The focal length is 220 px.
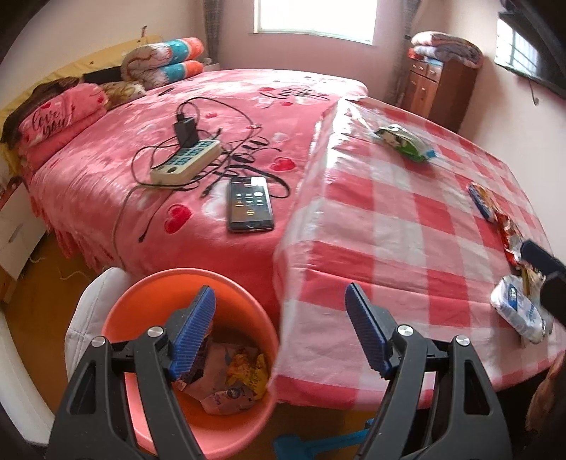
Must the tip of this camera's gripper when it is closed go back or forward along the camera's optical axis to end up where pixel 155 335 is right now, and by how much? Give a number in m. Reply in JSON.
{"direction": "back", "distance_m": 0.062}

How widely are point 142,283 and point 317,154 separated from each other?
0.311 metres

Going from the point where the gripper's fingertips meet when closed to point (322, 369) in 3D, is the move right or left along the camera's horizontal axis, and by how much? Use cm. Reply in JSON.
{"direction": "right", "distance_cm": 2.8}

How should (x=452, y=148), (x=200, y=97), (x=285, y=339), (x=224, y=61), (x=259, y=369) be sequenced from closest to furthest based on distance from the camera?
(x=285, y=339) → (x=259, y=369) → (x=452, y=148) → (x=200, y=97) → (x=224, y=61)

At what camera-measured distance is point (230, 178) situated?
388 mm

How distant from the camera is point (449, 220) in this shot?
0.684ft

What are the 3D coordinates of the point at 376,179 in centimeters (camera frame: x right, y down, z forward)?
(12.0, -6.3, 24.5)

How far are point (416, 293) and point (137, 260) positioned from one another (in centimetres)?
42.8

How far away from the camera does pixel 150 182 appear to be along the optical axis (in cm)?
38.8

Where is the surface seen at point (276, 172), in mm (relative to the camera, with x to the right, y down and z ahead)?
(-6, -114, 416)

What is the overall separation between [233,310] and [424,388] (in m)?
0.248

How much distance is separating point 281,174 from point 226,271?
219 millimetres

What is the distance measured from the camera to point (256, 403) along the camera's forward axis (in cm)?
27.2

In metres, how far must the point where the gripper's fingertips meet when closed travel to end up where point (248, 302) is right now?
0.104

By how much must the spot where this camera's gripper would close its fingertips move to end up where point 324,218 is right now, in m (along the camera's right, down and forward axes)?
(0.042, -0.046, 0.070)

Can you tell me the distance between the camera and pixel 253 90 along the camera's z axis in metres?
0.840

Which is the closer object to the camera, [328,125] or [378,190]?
[378,190]

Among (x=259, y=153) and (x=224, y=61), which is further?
(x=224, y=61)

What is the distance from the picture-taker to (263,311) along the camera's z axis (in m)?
0.209

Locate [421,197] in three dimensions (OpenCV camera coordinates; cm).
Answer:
(17.9, -4.2, 23.0)

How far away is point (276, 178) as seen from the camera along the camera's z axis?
0.402 m

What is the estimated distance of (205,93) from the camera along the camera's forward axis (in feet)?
2.803

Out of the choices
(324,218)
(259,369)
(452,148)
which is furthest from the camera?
(452,148)

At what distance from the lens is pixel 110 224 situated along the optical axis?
1.171ft

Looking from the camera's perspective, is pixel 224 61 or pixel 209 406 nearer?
pixel 209 406

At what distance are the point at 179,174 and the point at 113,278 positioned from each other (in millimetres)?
224

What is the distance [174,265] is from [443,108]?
6.061ft
